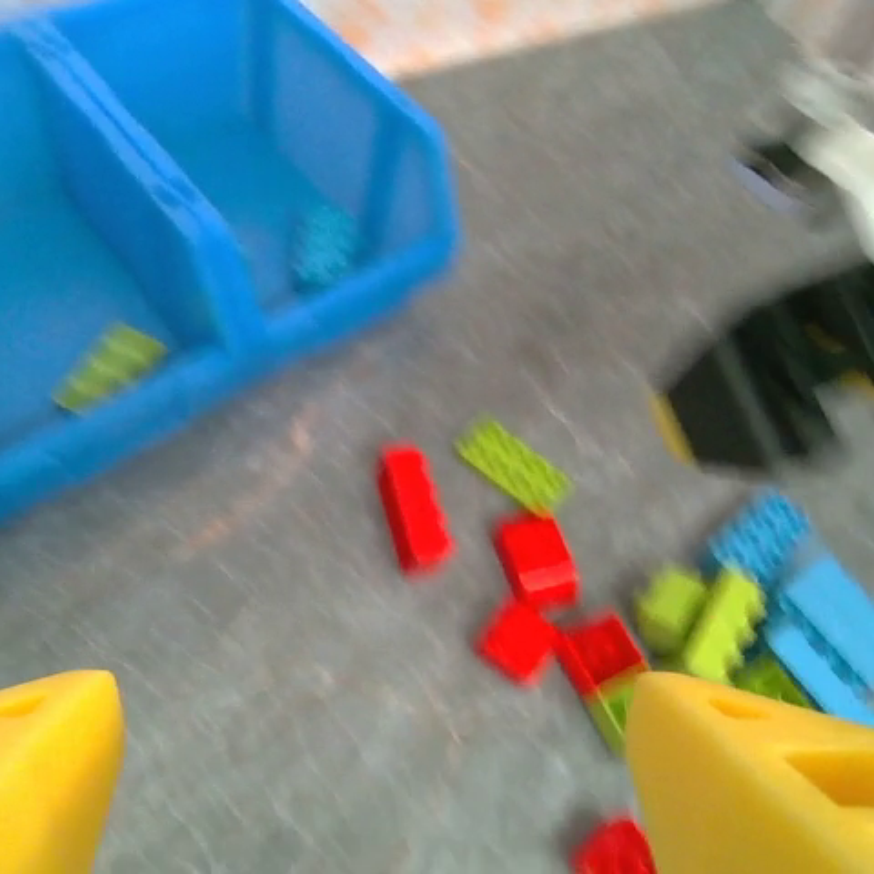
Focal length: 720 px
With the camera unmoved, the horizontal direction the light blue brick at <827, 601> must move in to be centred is left.
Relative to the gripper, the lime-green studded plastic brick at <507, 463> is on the right.
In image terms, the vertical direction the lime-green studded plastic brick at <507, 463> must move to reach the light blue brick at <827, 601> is down.
